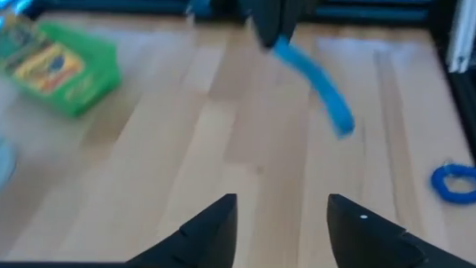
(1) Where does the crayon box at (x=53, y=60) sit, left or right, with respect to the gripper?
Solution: left
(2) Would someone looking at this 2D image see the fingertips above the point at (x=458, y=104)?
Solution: no
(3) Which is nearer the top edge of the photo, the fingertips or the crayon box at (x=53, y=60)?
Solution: the crayon box at (x=53, y=60)
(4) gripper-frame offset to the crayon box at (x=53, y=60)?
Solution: left: 0.294 m / up: 0.047 m / forward: 0.323 m
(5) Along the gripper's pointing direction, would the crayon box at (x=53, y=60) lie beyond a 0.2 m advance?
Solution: yes
